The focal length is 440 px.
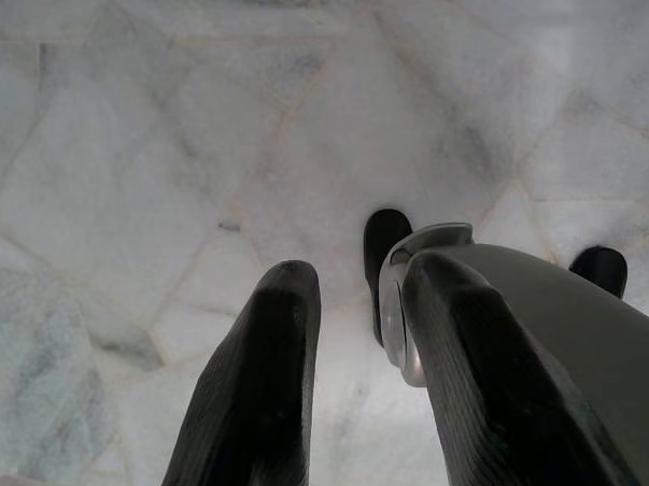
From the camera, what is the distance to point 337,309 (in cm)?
65.2

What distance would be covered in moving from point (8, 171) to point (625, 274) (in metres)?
0.935

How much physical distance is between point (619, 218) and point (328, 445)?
542mm

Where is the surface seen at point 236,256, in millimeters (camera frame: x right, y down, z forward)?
(-132, 20, 660)

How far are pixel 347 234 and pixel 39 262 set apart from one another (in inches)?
19.08

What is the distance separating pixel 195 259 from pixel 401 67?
416 millimetres

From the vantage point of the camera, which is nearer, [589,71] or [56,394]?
[589,71]

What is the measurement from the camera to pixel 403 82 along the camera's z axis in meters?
0.628

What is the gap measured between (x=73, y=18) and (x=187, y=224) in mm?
352

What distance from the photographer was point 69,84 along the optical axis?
0.666 meters

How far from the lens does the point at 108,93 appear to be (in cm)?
66.2

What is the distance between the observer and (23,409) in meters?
0.709

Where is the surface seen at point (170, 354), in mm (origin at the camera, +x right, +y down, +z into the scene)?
(-238, 172, 679)

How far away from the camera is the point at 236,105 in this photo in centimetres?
64.7

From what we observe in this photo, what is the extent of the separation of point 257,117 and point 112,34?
25.3 cm

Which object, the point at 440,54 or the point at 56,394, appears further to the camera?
the point at 56,394

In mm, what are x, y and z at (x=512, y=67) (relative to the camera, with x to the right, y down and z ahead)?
(268, -250, 618)

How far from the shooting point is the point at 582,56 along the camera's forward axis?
0.611 m

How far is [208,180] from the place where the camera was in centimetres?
65.7

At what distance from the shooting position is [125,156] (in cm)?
66.6
